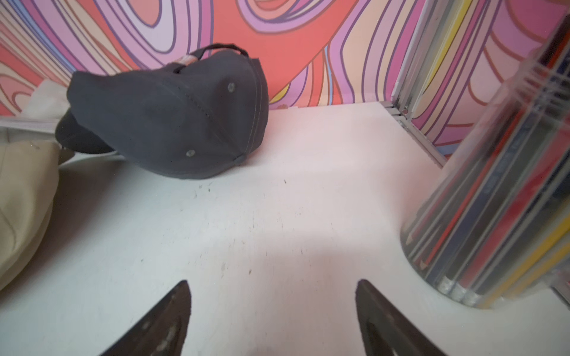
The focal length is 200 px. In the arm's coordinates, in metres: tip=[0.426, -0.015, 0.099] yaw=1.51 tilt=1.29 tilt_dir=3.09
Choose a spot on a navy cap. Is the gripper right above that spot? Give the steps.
Navy cap: pixel (181, 117)
Going straight down, the gripper lands at: (279, 334)
Gap right in the picture ~ -0.083 m
Gap up in the picture ~ 0.122 m
Picture right, in the arm's axes = (cos(yaw), sin(yaw)) = (cos(1.51), sin(1.51)) = (0.061, 0.998)
Picture up, in the arm's axes = (-sin(yaw), cos(yaw)) = (-0.998, 0.061)
Move = gap right * picture right + gap up * picture up = -0.083 * (0.061, 0.998) + 0.122 * (-0.998, 0.061) = (-0.127, -0.075) m
New position = tip + move = (0.426, -0.015) + (-0.127, -0.075) = (0.299, -0.090) m
Distance to move = sqrt((-0.127)**2 + (-0.075)**2) = 0.147 m
Lined up (within 0.02 m)? 0.147 >= 0.02, so no
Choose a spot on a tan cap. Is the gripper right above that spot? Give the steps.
Tan cap: pixel (40, 151)
Going straight down, the gripper lands at: (279, 334)
Gap right in the picture ~ -0.206 m
Gap up in the picture ~ 0.103 m
Picture right, in the arm's axes = (cos(yaw), sin(yaw)) = (cos(1.51), sin(1.51)) = (0.061, 0.998)
Picture up, in the arm's axes = (-sin(yaw), cos(yaw)) = (-0.998, 0.061)
Move = gap right * picture right + gap up * picture up = -0.206 * (0.061, 0.998) + 0.103 * (-0.998, 0.061) = (-0.115, -0.199) m
New position = tip + move = (0.426, -0.015) + (-0.115, -0.199) = (0.311, -0.214) m
Distance to move = sqrt((-0.115)**2 + (-0.199)**2) = 0.230 m
Lined up (within 0.02 m)? 0.230 >= 0.02, so no
